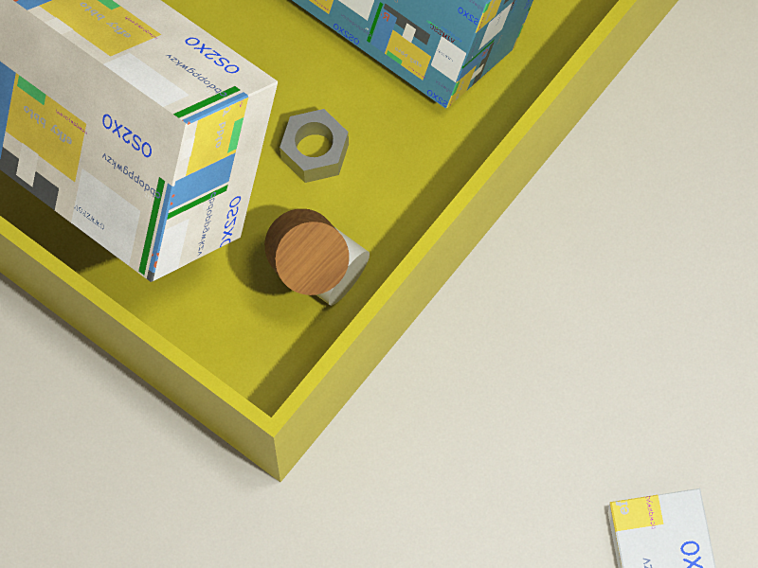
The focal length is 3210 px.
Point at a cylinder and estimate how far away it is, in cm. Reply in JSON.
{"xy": [306, 252], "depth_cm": 160.7}
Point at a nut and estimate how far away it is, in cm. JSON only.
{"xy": [308, 128], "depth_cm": 170.0}
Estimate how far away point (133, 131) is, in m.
1.529
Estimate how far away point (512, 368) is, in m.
1.664
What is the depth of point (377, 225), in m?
1.690
